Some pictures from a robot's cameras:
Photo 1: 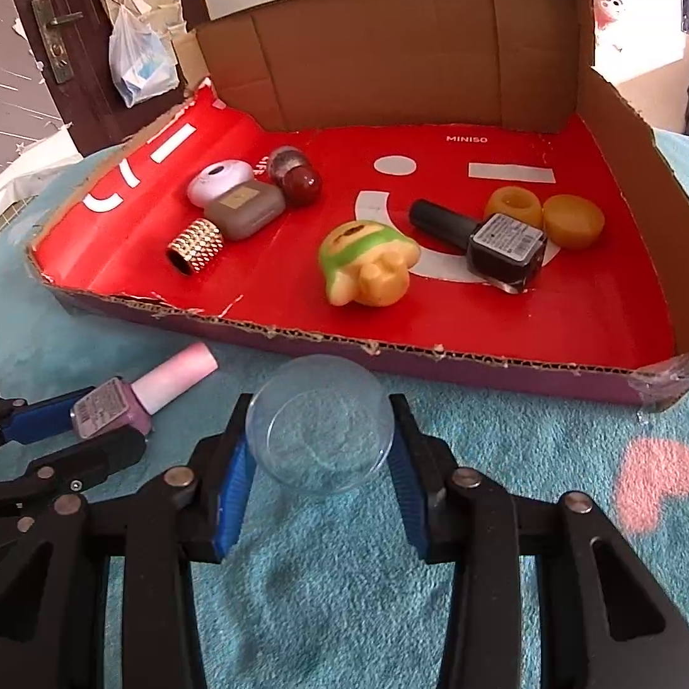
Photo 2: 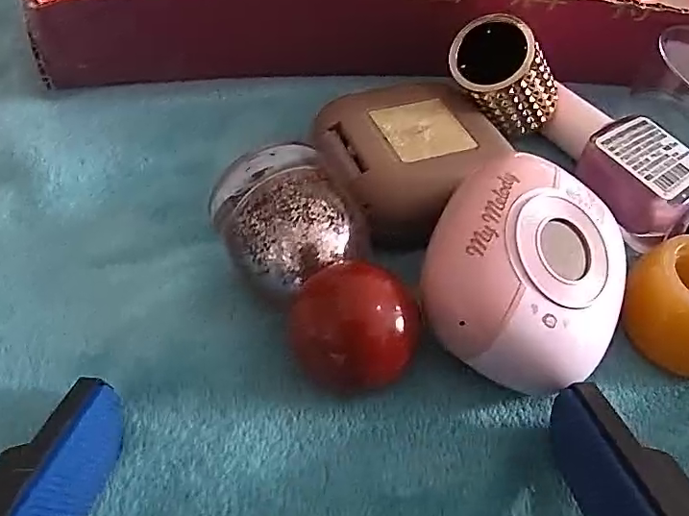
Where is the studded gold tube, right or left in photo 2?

right

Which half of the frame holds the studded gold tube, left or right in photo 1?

left

